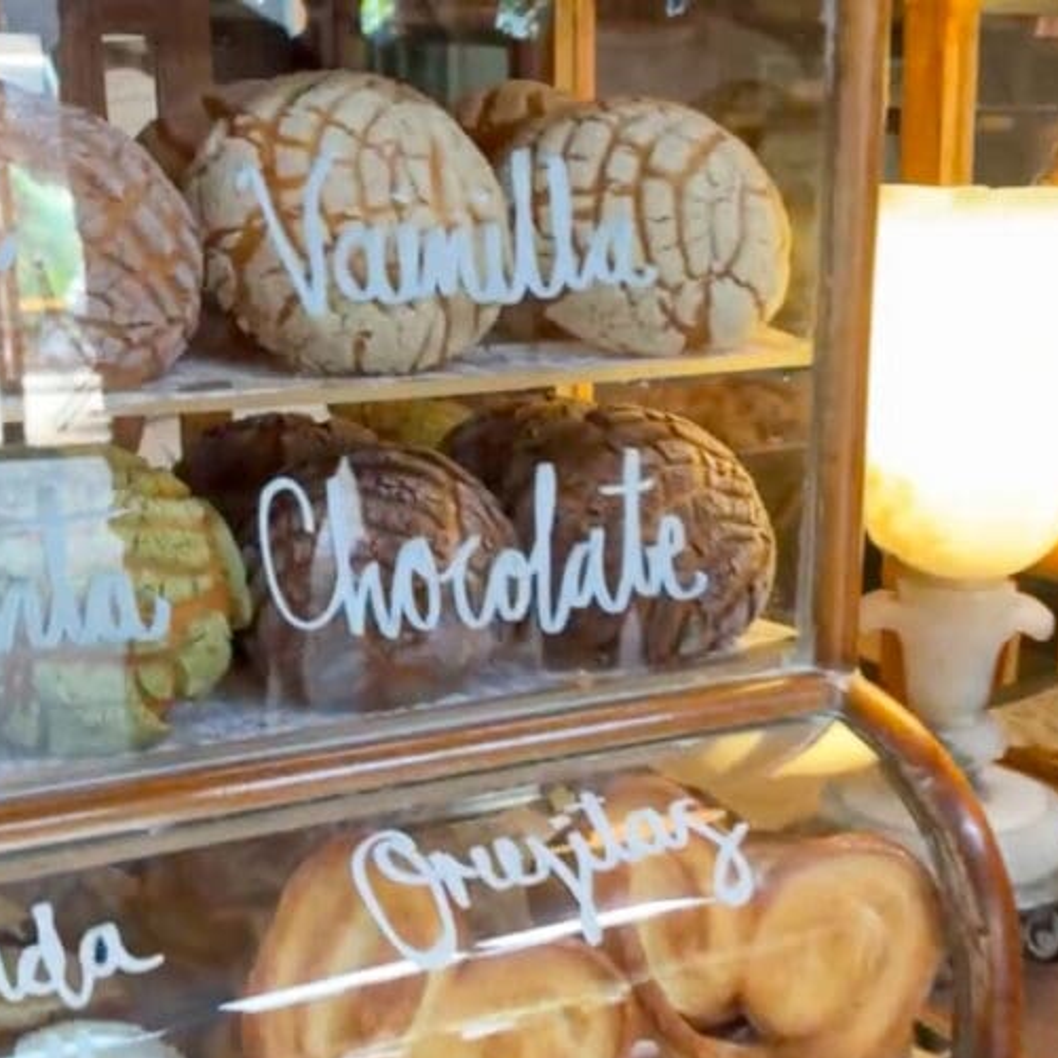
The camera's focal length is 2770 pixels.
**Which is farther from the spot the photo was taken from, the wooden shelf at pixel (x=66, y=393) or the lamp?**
lamp

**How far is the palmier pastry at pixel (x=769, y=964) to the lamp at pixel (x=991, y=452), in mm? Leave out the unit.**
246

